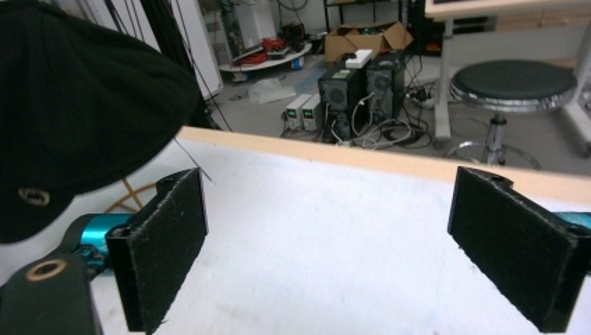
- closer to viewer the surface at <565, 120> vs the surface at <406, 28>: the surface at <565, 120>
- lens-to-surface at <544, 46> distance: 1.480 metres
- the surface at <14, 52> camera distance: 0.236 metres
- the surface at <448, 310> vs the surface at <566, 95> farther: the surface at <566, 95>
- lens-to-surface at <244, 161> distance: 0.485 metres
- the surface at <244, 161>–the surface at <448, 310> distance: 0.343 metres
